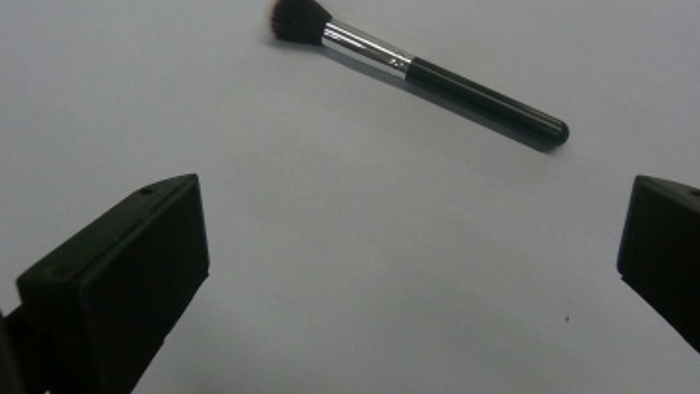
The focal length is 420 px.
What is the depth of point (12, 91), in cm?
21.0
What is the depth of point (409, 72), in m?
0.192
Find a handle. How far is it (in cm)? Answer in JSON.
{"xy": [481, 101], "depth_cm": 18.4}
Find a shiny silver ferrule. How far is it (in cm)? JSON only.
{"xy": [346, 39], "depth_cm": 20.2}
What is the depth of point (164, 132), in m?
0.196
